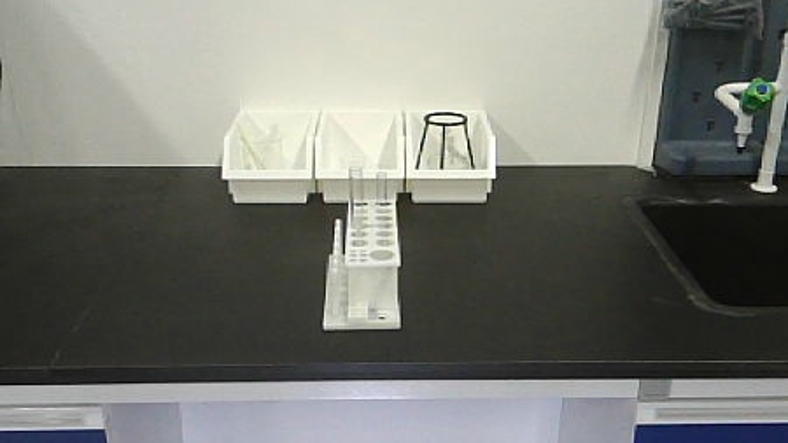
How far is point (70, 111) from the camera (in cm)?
166.9
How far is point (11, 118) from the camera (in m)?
1.678
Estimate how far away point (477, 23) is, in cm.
158.2
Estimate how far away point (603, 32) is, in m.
1.598
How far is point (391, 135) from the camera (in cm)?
163.8
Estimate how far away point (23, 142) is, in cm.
169.7
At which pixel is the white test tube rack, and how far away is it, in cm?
(363, 274), 109.7 cm
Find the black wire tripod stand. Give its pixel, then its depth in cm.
(443, 125), 163.3 cm
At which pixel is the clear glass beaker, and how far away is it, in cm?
(260, 146), 162.3 cm
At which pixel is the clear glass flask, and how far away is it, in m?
(445, 146), 1.570 m
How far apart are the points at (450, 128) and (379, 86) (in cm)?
15.7
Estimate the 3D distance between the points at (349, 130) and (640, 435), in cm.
83.8
